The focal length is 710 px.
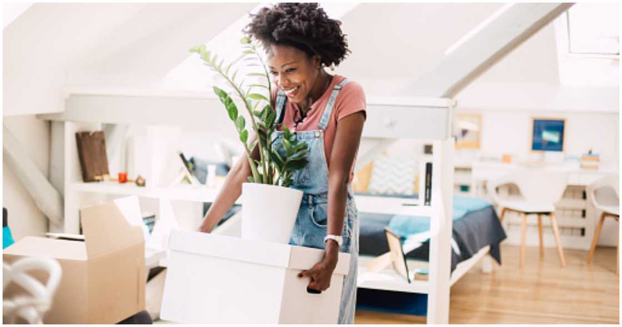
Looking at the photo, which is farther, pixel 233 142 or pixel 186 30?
pixel 233 142

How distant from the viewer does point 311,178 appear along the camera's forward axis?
5.78 feet

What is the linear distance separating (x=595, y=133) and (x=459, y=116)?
3.85 feet

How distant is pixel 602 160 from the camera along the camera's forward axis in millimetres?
6191

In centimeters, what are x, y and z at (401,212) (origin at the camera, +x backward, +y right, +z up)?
(-313, 40, -22)

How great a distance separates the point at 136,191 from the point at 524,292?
98.8 inches

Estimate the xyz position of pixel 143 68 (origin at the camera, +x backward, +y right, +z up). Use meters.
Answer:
(-3.71, -0.87, 0.49)

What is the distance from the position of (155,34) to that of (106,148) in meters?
0.71

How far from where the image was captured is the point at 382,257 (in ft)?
11.4

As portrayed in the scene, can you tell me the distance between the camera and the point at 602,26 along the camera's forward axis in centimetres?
542

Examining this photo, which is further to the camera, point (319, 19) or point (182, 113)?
point (182, 113)

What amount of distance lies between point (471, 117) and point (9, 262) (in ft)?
16.0

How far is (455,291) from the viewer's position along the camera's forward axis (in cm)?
452

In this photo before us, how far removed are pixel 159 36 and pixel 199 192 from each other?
0.81m

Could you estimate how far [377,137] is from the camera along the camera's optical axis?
10.3 feet

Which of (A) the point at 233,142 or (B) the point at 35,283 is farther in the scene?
(A) the point at 233,142

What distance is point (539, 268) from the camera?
520 centimetres

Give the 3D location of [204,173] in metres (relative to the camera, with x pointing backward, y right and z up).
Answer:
(-5.02, -0.75, -0.07)

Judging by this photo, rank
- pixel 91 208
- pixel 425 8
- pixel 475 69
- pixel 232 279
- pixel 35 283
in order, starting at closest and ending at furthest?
pixel 35 283
pixel 232 279
pixel 91 208
pixel 475 69
pixel 425 8

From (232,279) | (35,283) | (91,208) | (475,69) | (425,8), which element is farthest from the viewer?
(425,8)

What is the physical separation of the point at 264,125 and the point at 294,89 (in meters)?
0.12

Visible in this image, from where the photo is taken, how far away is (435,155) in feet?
10.3

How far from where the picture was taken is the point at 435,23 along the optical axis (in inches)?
224
